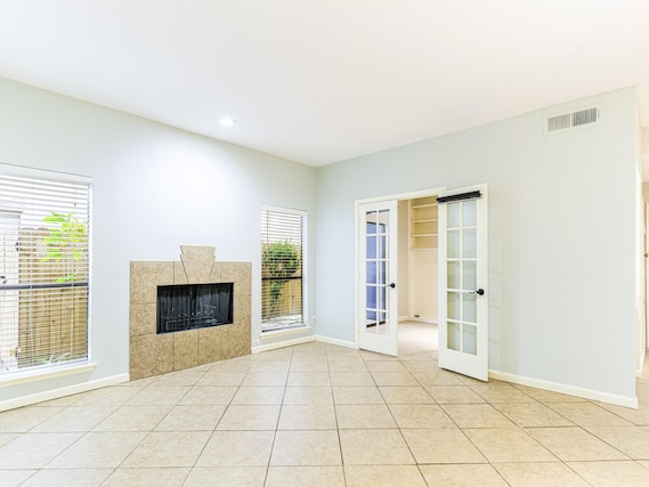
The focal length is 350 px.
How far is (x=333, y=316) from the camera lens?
564 cm

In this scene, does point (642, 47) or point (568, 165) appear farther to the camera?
point (568, 165)

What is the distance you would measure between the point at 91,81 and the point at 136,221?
4.67 feet

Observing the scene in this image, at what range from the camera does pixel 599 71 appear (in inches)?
119

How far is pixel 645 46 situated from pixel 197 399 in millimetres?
4688

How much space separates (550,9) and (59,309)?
15.3ft

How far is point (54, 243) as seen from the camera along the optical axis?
3335 mm

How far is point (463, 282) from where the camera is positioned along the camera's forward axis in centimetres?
415

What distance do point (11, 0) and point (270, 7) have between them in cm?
160

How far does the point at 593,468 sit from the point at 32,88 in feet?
17.5

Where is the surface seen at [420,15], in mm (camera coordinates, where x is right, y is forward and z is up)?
(624, 2307, 1490)

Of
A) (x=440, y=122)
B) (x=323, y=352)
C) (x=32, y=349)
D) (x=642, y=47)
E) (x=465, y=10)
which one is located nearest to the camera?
(x=465, y=10)

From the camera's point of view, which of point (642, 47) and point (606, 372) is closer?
point (642, 47)

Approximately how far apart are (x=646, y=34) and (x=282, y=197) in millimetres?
4220

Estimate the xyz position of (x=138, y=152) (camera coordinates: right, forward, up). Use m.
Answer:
(-2.09, 3.90, 1.02)

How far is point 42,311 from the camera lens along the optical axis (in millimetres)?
3248

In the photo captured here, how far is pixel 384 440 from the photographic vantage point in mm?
2579

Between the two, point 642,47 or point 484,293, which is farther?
point 484,293

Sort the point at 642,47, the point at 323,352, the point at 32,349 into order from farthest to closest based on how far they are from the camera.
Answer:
the point at 323,352
the point at 32,349
the point at 642,47

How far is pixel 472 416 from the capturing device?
2989mm

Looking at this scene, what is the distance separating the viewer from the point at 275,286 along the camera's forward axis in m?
5.39

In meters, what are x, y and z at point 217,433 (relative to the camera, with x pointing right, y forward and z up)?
(-0.82, 2.66, -1.45)

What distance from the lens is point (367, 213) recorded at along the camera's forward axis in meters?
5.33
